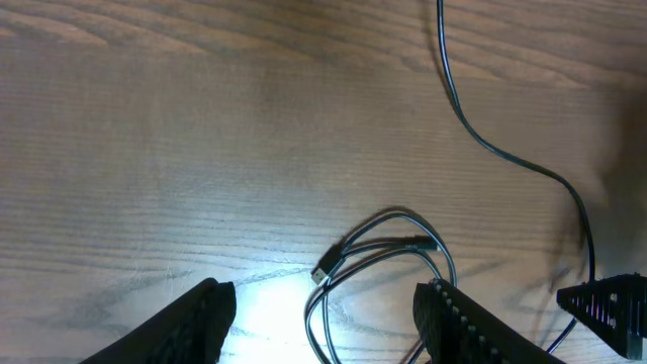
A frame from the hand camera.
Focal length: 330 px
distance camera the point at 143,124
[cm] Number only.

25.9

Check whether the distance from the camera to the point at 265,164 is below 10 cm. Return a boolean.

false

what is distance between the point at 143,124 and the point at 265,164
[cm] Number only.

10.0

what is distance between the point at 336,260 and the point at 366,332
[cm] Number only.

8.0

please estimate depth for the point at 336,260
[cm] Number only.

29.4

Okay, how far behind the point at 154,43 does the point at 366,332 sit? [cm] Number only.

5.6

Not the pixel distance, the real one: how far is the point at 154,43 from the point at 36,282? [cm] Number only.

20.8

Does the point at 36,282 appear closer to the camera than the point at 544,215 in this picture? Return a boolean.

true

